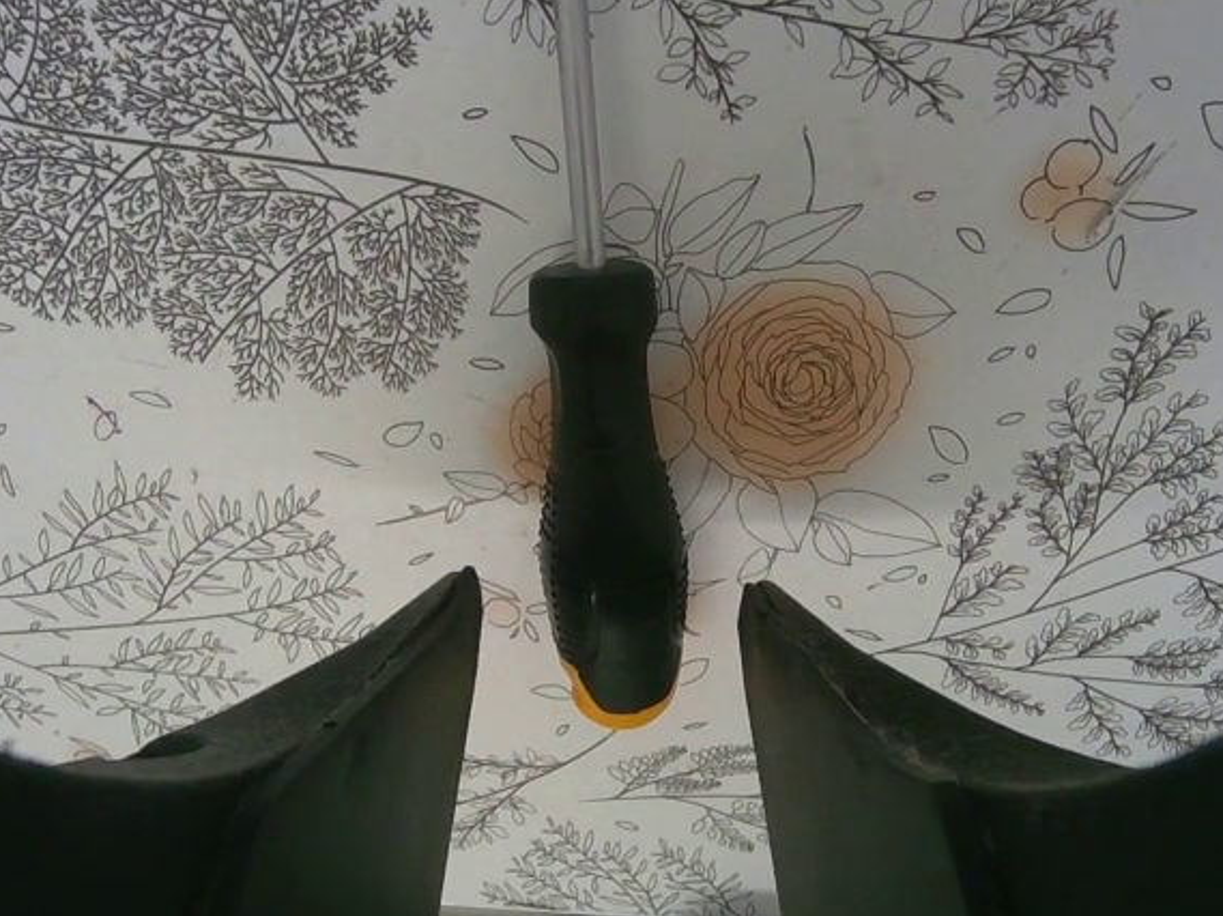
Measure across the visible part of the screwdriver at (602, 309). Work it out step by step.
Physical size ≈ 11.8 cm
Edges: (590, 31), (620, 727)
Apparent size = √((620 − 590)² + (727 − 31)²) = 697 px
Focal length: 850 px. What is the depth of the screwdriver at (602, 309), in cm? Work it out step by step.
Distance = focal length × physical size / apparent size = 850 × 11.8 / 697 = 14.4 cm
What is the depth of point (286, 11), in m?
0.13
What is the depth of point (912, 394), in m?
0.15
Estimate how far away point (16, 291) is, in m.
0.15
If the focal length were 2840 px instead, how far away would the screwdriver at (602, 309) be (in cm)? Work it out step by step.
Distance = focal length × physical size / apparent size = 2840 × 11.8 / 697 = 48.1 cm
